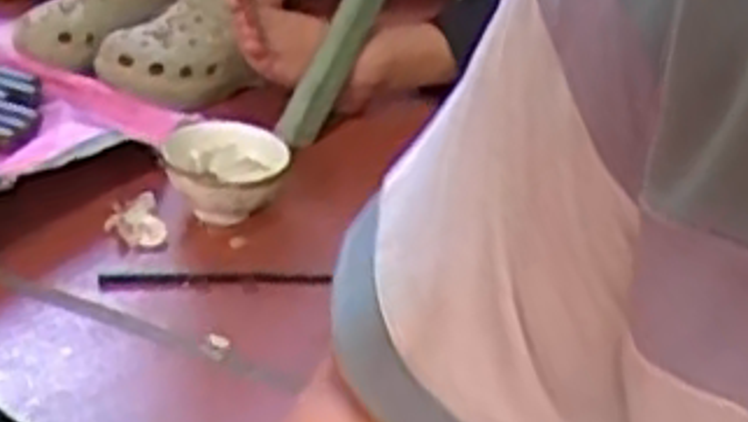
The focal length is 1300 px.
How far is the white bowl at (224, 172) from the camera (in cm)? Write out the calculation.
Opposite edges: (158, 154), (291, 154)
Actual size ≈ 11.5 cm
Size in the image = 291 - 158 = 133 px
Distance from the camera = focal length × actual size / size in the image = 1300 × 11.5 / 133 = 112.4 cm
